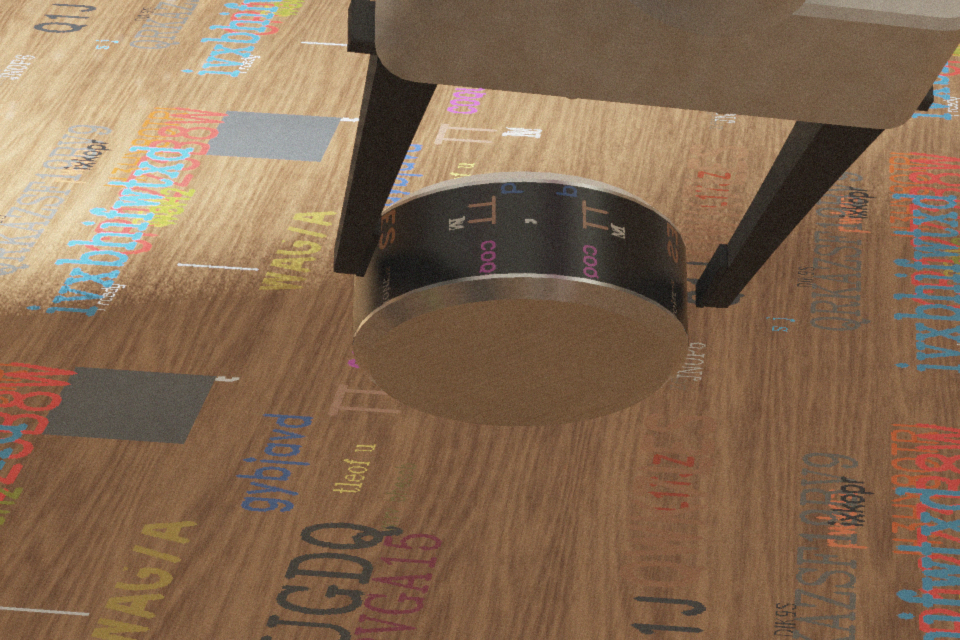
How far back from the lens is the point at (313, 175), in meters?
~1.527 m.
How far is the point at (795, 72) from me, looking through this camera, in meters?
~0.791 m.
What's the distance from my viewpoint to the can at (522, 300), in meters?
~0.889 m.
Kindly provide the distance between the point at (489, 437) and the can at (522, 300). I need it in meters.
~0.371 m.
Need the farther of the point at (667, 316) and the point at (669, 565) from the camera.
The point at (669, 565).
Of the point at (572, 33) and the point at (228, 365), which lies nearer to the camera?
The point at (572, 33).
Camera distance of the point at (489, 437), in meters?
~1.257 m.
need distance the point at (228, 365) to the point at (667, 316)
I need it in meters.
~0.432 m.
